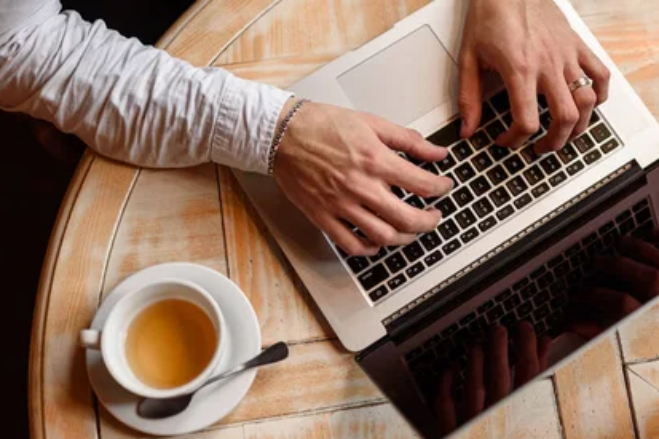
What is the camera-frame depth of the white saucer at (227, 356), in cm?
88.9
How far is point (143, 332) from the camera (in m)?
0.849
